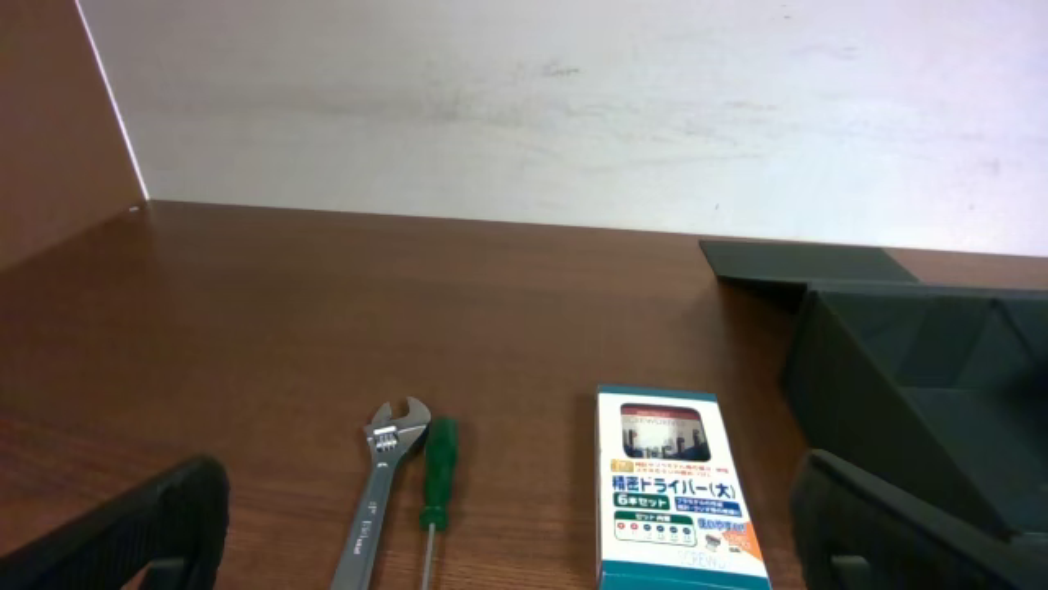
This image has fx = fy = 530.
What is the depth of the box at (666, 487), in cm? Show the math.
Real span ~ 7.4 cm
Edge pixels: (598, 487), (739, 487)
Span in the image = 739 - 598 = 141 px
Distance = focal length * real span / span in the image = 530 * 7.4 / 141 = 27.8 cm
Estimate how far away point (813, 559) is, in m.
0.079
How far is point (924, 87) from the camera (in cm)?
50.9
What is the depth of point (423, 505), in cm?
28.7
